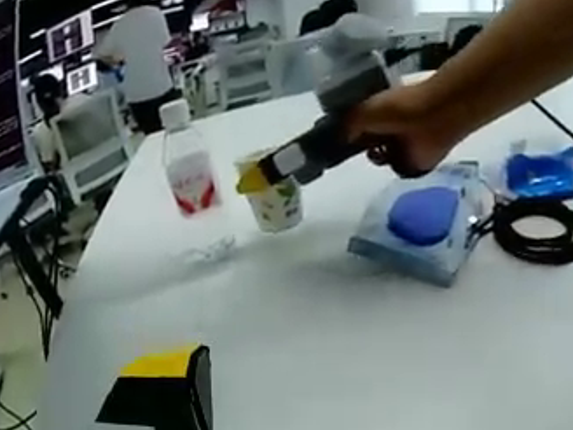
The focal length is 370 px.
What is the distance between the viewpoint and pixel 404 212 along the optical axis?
39.8 cm

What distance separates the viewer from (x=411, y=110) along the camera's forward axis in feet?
0.848

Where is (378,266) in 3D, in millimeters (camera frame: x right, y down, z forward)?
(88, 51, 351)

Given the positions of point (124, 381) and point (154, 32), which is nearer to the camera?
point (124, 381)

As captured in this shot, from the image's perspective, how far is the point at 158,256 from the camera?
1.530 feet

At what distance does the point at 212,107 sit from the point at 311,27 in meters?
1.648

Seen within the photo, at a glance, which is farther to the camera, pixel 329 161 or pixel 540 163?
pixel 540 163

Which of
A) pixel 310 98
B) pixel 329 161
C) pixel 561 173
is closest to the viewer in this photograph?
pixel 329 161

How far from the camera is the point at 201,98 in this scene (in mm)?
3348

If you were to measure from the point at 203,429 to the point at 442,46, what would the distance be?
3123 mm

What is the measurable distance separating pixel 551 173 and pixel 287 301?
36.1 cm

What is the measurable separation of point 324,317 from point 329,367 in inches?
2.18

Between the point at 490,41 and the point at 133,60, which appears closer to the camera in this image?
the point at 490,41

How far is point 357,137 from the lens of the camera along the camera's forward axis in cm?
30.2

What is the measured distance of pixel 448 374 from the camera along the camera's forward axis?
227mm

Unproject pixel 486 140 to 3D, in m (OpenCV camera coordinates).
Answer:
(0.338, -0.129, 0.558)

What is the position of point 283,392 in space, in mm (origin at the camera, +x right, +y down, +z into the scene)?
(-10, 130, 255)

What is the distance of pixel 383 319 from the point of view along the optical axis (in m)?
0.293

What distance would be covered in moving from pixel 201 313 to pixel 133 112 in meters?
2.732

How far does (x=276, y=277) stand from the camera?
0.377m

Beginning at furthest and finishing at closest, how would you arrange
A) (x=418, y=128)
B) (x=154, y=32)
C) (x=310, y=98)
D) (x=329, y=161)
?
(x=154, y=32) > (x=310, y=98) > (x=329, y=161) > (x=418, y=128)

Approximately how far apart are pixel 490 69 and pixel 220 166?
55.8 centimetres

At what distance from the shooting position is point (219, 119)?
1.061m
